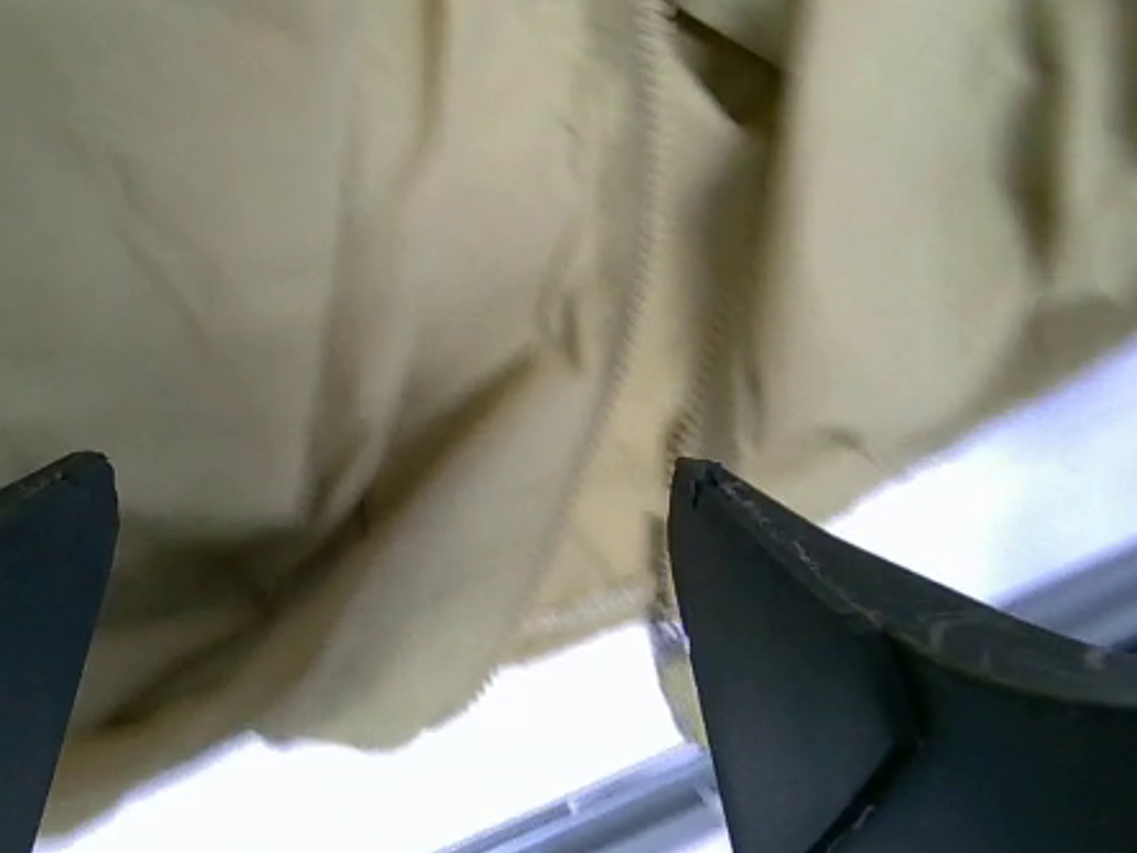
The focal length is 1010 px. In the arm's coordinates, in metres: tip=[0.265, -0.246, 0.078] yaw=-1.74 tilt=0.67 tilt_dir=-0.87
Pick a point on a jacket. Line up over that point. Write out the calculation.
Jacket: pixel (381, 141)
Where the gripper would land: (321, 413)
Error right in the picture ≈ 0.012 m
Error up in the picture ≈ 0.045 m
Picture right, in the arm's axes = (cos(yaw), sin(yaw)) = (cos(-1.74), sin(-1.74)) = (-0.168, -0.986)
Picture up, in the arm's axes = (-sin(yaw), cos(yaw)) = (0.986, -0.168)
Move = error right × picture right + error up × picture up = 0.012 × (-0.168, -0.986) + 0.045 × (0.986, -0.168) = (0.042, -0.019) m
Goal = tip + move = (0.265, -0.246) + (0.042, -0.019) = (0.307, -0.265) m
Length of the move = √(0.042² + (-0.019)²) = 0.046 m
Lined up already (within 0.02 m)? 0.046 ≥ 0.02, so no
